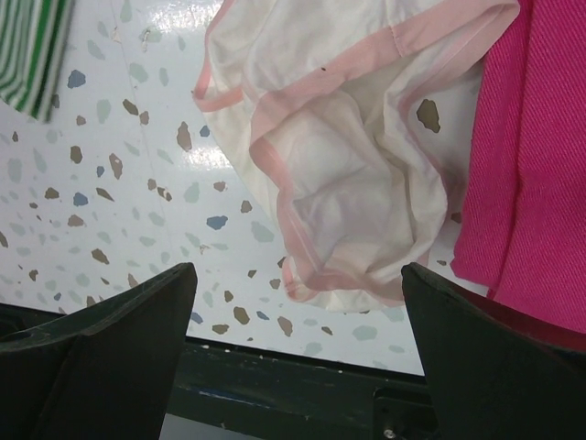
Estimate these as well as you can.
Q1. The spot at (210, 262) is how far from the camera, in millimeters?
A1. 298 millimeters

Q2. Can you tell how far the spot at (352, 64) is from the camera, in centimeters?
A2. 17 centimeters

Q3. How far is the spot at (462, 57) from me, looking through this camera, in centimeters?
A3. 17 centimeters

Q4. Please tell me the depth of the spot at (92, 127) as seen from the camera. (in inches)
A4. 11 inches

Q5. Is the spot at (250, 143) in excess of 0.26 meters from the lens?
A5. no

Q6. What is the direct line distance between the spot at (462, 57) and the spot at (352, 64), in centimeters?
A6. 5 centimeters

